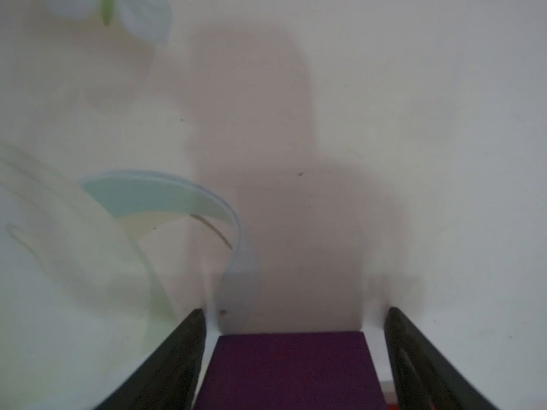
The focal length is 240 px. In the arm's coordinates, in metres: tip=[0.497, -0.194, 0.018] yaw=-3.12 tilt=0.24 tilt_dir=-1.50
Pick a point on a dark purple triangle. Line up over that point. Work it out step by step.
Dark purple triangle: pixel (288, 370)
Where the gripper would land: (298, 314)
Offset right in the picture ≈ -0.003 m
Offset up in the picture ≈ -0.005 m
Picture right, in the arm's axes = (cos(yaw), sin(yaw)) = (cos(-3.12), sin(-3.12)) = (-1.000, -0.022)
Picture up, in the arm's axes = (-sin(yaw), cos(yaw)) = (0.022, -1.000)
Move = offset right * picture right + offset up * picture up = -0.003 * (-1.000, -0.022) + (-0.005) * (0.022, -1.000) = (0.003, 0.005) m
Goal = tip + move = (0.497, -0.194) + (0.003, 0.005) = (0.500, -0.189) m
Length of the move = sqrt(0.003^2 + 0.005^2) = 0.006 m
Lined up before moving (within 0.02 m)? 0.006 < 0.02, so yes
